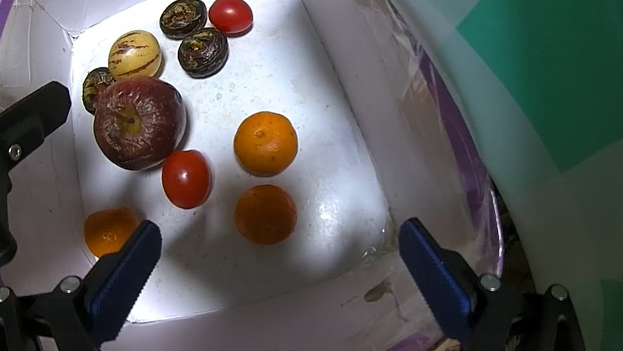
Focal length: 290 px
A grasp on the orange seen at 264,145 requires a jaw opening of about 1.6 inches.
Seen from the camera, the orange seen at 264,145 lies at a depth of 7.2 inches.
